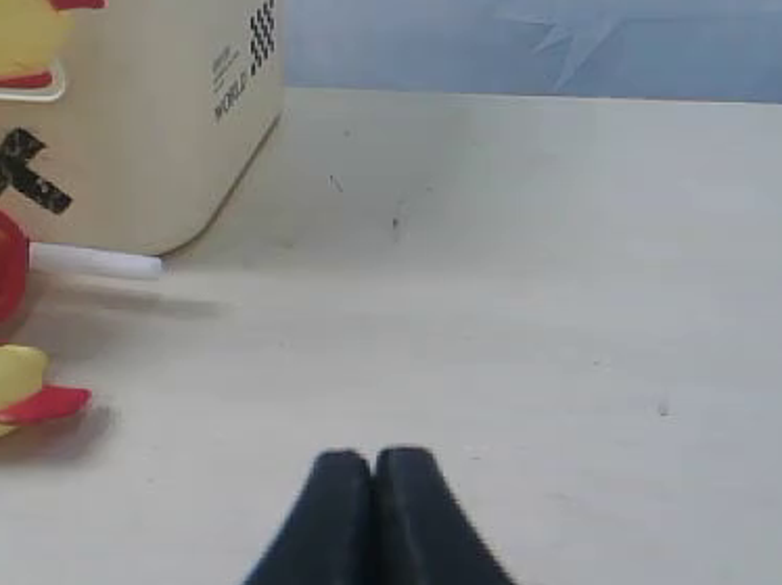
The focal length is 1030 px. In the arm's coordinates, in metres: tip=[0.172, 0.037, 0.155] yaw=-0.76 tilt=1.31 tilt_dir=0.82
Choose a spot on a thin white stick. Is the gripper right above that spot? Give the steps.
Thin white stick: pixel (95, 264)
Going straight down, the gripper lands: below the image
Gap right in the image ~ -0.135 m
Gap up in the image ~ 0.325 m
Image right, in the arm's axes = (cos(yaw), sin(yaw)) = (cos(-0.76), sin(-0.76)) = (0.725, -0.689)
Image up, in the arm's axes = (-sin(yaw), cos(yaw)) = (0.689, 0.725)
Move = gap right * image right + gap up * image up = -0.135 * (0.725, -0.689) + 0.325 * (0.689, 0.725) = (0.126, 0.329) m
Target = tip + move = (0.172, 0.037) + (0.126, 0.329) = (0.298, 0.366) m
Length of the move = sqrt(0.126**2 + 0.329**2) = 0.352 m
Lined up (within 0.02 m)? 0.352 >= 0.02, so no
